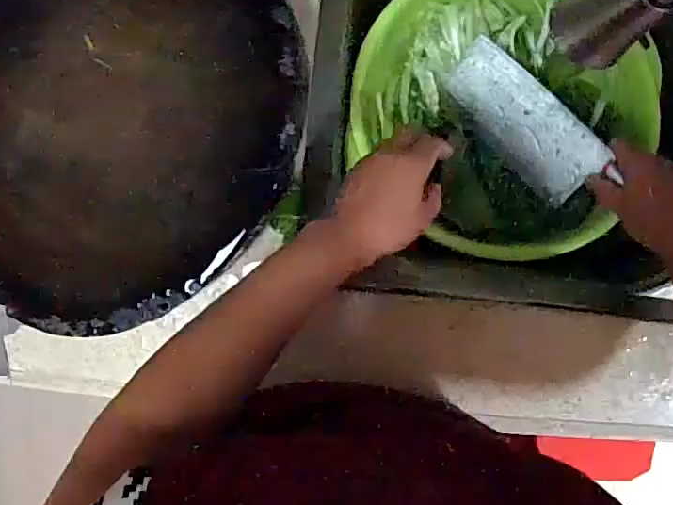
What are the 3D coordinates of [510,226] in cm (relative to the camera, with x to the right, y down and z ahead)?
(16.9, -2.8, 55.2)

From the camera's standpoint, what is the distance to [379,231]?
1.341ft

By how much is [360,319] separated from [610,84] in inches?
14.55

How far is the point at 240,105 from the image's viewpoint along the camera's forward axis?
0.432 meters

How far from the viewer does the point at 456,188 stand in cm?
57.2

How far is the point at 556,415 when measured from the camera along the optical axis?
46.4cm

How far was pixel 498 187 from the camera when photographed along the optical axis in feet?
1.812

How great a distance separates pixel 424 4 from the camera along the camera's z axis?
0.551m

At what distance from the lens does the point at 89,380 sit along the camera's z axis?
50.9 centimetres

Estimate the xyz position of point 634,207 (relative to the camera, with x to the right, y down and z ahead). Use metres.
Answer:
(0.245, -0.046, 0.436)

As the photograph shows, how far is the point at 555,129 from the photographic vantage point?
509 millimetres

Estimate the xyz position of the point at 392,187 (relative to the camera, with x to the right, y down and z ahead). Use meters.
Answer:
(0.041, -0.049, 0.429)

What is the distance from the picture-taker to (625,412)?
1.501 ft
